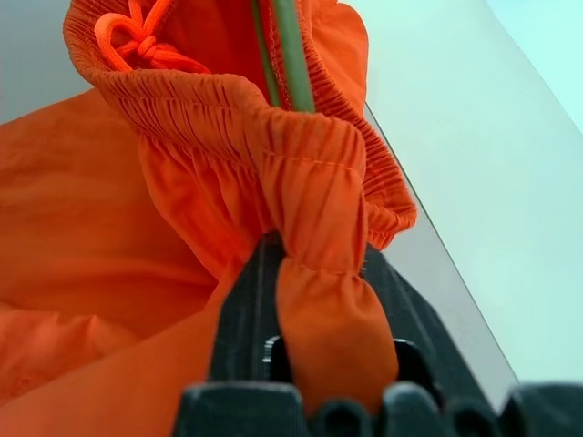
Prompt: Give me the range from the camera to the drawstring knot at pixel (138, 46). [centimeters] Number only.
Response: 12.6

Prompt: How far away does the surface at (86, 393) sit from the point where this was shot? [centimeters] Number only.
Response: 12.2

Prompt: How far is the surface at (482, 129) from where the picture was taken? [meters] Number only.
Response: 0.404

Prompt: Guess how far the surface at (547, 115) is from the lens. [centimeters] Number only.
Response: 45.7

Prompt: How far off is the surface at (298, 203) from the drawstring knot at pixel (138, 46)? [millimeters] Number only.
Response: 101

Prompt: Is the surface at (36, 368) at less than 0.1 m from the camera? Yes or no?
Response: No.

